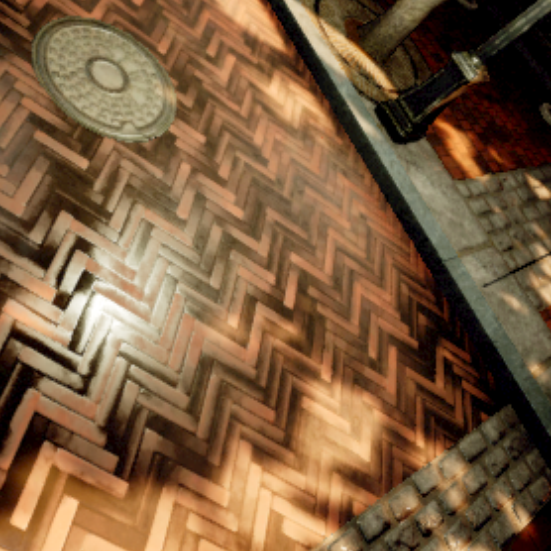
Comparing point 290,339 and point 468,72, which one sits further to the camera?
point 468,72

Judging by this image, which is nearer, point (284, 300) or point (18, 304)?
point (18, 304)

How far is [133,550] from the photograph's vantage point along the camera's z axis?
2852mm

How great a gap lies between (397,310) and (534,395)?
118 cm

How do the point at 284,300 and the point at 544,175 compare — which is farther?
the point at 544,175

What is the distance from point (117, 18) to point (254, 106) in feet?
4.07

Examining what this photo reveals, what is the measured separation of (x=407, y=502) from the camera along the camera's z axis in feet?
13.2

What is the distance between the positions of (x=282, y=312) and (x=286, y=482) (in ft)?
3.27

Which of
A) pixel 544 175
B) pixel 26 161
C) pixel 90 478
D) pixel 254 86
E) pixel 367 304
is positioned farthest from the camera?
pixel 544 175

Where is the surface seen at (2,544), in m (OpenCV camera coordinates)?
(-1.08, 1.04, 2.51)

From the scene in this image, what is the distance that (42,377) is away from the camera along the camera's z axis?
2.88m

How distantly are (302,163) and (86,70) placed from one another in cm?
181

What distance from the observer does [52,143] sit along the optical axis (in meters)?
3.46

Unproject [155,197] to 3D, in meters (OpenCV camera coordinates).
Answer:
(-0.75, -0.49, 3.79)

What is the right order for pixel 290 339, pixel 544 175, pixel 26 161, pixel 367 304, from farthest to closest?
pixel 544 175 > pixel 367 304 > pixel 290 339 > pixel 26 161

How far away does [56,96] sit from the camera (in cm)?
361

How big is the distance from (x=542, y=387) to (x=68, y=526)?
12.4ft

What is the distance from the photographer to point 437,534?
405 cm

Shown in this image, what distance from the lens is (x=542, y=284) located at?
6.03 meters

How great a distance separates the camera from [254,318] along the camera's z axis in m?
3.88

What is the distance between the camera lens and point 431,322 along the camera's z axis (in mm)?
4994

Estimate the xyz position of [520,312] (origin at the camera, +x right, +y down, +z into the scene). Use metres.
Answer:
(1.91, 0.24, 5.56)

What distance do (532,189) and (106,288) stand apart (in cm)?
511
